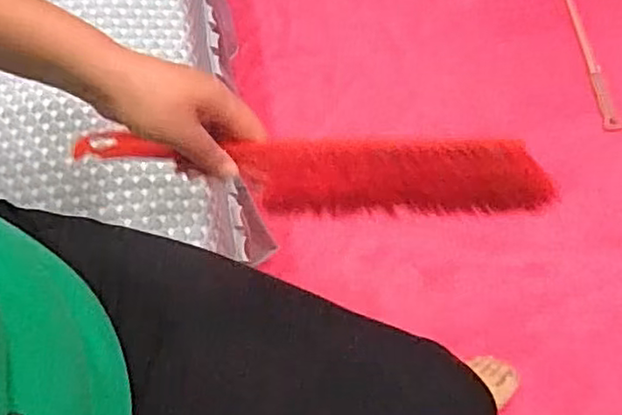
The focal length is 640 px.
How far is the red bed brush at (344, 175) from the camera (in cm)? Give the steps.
Edge pixels: (75, 157), (544, 169)
True size across the view ~ 35.1 cm
Size in pixels = sqrt((544 - 75)**2 + (169 - 157)**2) = 469 px
Depth = focal length * true size / size in pixels = 640 * 35.1 / 469 = 47.9 cm
